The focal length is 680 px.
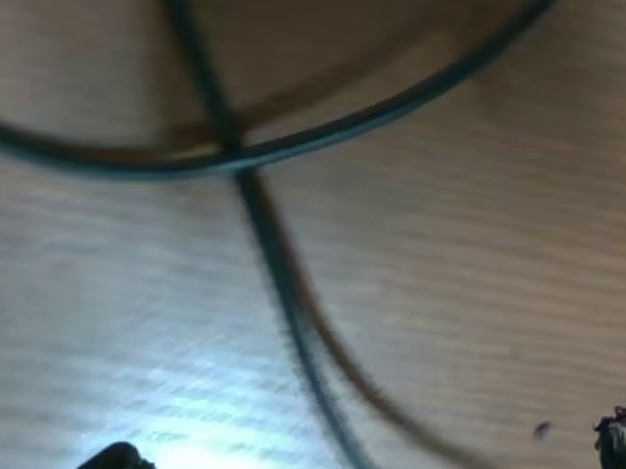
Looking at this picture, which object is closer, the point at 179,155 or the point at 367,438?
the point at 179,155

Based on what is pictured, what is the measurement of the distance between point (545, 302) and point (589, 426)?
4.1 cm

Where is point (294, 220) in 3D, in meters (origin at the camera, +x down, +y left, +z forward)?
(-0.003, 0.004, 0.161)

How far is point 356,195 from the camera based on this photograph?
16.1 cm

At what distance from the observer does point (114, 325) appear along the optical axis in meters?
0.161

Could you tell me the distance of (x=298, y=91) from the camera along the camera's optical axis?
0.155 m

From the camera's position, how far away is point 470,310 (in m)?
0.171

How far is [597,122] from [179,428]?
0.128 m

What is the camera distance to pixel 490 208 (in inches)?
6.52

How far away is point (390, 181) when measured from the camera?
161 mm

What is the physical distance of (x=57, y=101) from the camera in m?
0.149

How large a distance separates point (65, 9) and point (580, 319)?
0.471 ft

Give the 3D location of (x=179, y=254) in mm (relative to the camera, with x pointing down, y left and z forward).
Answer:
(5, 30, 159)

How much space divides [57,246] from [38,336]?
21mm

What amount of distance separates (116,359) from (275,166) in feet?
0.191

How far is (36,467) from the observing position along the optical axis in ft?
0.545

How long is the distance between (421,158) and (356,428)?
0.071 metres

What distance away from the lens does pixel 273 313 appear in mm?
165

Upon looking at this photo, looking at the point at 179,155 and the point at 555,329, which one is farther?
the point at 555,329

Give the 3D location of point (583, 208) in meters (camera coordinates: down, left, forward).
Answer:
(-0.007, -0.069, 0.169)
